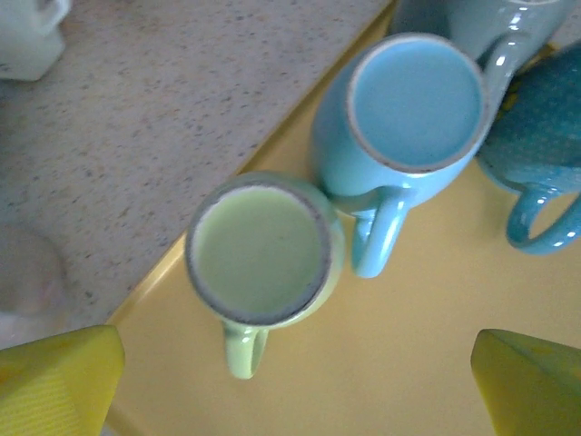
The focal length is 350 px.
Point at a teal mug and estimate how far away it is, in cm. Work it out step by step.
Pixel: (529, 153)
Edges: (529, 71), (529, 252)
Apparent size = 252 − 71 = 181 px
Real size ≈ 10.0 cm
Depth = focal length × real size / apparent size = 350 × 10.0 / 181 = 19.3 cm
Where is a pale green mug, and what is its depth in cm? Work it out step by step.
Pixel: (265, 241)
Edges: (209, 307), (319, 192)
Apparent size = √((319 − 209)² + (307 − 192)²) = 159 px
Real size ≈ 6.4 cm
Depth = focal length × real size / apparent size = 350 × 6.4 / 159 = 14.1 cm
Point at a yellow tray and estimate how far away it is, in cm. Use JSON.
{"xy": [378, 363], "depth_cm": 23.3}
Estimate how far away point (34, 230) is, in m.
0.250
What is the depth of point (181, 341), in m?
0.238
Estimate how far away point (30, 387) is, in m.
0.064
